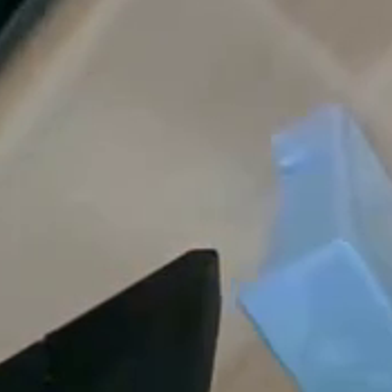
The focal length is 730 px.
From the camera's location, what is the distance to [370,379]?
87 mm

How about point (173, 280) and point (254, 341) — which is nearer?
point (173, 280)

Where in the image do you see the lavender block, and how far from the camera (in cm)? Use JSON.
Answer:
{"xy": [348, 317], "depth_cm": 8.5}

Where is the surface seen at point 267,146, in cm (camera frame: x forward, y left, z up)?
(14.4, -1.4, 1.0)

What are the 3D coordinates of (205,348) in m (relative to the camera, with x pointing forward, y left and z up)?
(0.101, -0.002, -0.020)

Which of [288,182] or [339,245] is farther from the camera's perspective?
[288,182]

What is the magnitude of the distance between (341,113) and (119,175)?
0.152 ft

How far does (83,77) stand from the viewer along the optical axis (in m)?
0.145

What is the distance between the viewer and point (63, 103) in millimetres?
148

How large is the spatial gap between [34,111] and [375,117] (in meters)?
0.066

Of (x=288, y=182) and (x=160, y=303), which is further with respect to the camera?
(x=288, y=182)

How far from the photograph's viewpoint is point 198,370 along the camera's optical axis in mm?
98

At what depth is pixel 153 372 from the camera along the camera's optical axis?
83 millimetres

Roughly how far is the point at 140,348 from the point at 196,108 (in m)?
0.072

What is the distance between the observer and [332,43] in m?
0.134

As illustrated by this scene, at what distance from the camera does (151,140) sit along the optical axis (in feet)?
0.484

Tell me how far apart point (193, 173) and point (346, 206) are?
5.9 cm

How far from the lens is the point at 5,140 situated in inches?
6.01
